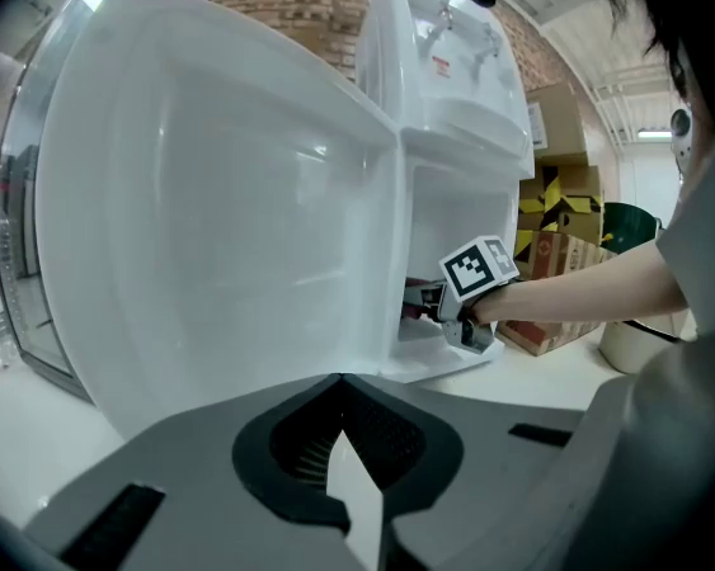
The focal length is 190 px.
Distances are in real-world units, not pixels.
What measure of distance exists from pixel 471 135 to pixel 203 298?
0.36m

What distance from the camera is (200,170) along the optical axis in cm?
8.1

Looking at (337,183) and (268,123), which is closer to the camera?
(268,123)

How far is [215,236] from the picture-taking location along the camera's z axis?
100mm

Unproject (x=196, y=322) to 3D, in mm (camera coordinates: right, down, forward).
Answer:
(-103, 25, 99)

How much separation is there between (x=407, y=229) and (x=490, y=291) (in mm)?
145

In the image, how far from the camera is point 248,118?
9.2 centimetres

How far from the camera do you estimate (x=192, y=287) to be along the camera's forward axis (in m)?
0.09

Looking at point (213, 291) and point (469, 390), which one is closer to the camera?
point (213, 291)

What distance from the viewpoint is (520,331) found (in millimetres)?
442

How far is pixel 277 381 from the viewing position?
0.17 meters

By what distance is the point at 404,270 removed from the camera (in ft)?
0.90

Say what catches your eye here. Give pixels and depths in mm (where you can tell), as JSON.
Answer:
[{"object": "door", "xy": [219, 208], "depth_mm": 98}, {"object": "white bucket", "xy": [631, 344]}]

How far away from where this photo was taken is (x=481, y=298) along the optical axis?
24.2 centimetres

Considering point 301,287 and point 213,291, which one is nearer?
point 213,291

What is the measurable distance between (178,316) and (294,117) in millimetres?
171

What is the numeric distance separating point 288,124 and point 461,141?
23.5cm

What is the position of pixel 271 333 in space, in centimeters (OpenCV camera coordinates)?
(-7.4, 4.2, 15.4)
